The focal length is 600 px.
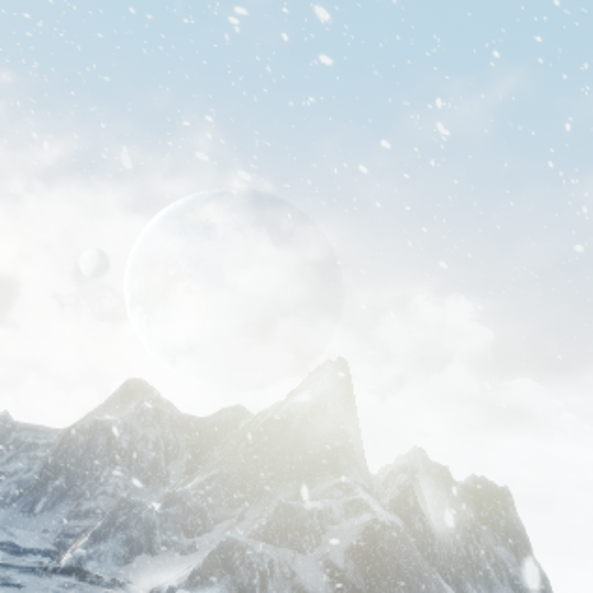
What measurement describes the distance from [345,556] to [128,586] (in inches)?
756

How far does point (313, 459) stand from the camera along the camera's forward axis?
7151 centimetres

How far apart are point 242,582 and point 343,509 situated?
1854 cm

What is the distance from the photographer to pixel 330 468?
224ft

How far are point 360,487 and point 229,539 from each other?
2034 centimetres

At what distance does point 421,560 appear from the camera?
55.2 metres

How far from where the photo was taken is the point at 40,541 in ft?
226

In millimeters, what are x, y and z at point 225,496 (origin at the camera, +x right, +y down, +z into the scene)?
(-8582, 23732, 67432)

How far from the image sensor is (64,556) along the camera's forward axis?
51585mm

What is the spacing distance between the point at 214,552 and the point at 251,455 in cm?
2592

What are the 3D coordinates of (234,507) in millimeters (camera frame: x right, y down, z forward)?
(-7304, 24416, 65763)

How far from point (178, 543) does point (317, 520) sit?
46.2 ft

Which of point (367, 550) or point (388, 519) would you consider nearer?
point (367, 550)

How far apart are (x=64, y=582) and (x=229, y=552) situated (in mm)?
14185

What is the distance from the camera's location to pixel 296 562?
50606 millimetres

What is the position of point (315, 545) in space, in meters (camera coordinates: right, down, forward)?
(1.45, 23.09, 53.52)

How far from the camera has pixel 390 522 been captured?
56.5 m

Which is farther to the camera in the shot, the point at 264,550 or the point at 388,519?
the point at 388,519

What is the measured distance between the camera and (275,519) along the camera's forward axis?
2132 inches

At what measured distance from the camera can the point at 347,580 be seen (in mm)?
49525
